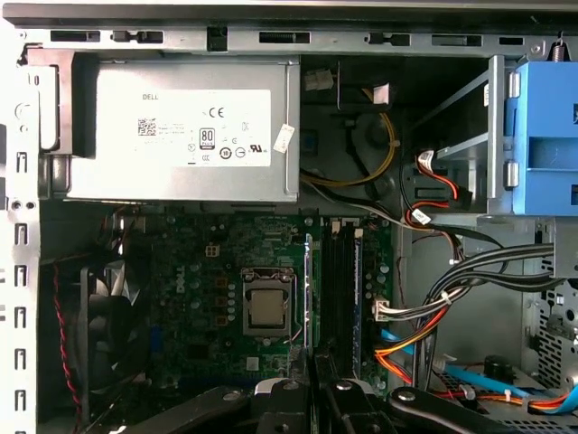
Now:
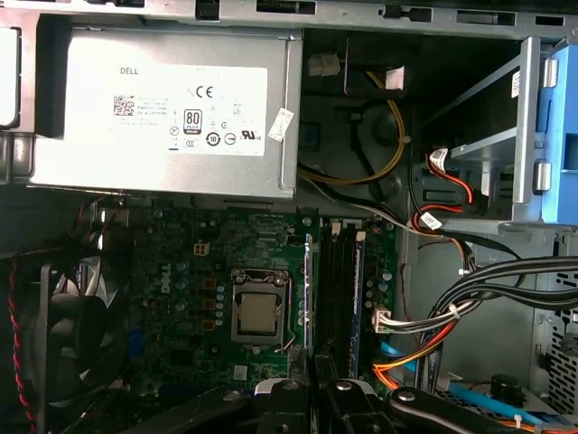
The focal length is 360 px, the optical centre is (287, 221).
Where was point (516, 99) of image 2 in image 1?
[486, 108]
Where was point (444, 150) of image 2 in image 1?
[431, 152]
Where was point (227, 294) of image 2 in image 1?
[237, 291]
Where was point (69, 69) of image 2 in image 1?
[98, 97]
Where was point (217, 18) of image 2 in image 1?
[225, 49]
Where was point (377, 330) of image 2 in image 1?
[377, 319]
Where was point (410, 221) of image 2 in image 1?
[403, 217]
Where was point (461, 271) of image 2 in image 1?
[451, 261]
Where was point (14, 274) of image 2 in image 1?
[57, 277]
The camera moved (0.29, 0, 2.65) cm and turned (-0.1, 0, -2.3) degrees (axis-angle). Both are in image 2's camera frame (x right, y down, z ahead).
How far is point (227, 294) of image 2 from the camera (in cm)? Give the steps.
Same point in image 1: (237, 291)
Lens distortion: small
With the camera's turn undone = (237, 291) rotated by (0.1, 0, 2.3) degrees = (234, 288)
Parallax in x = 234 - 227 = 7 px, too small to triangulate
Estimated depth ≈ 31.7 cm
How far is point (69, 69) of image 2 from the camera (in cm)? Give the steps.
Same point in image 1: (98, 97)
Lens distortion: small
With the camera's turn undone = (98, 97) rotated by (0.1, 0, 2.3) degrees = (103, 89)
Parallax in x = 103 - 69 = 34 px
Pixels from centre = 103 - 287 = -184 px
Depth = (focal length · move right - pixels from centre · move ahead) / parallax = (360 · 0.29 - (-184) · 2.65) / 34 = (104.4 - (-487.6)) / 34 = 592 / 34 = 17.4 cm
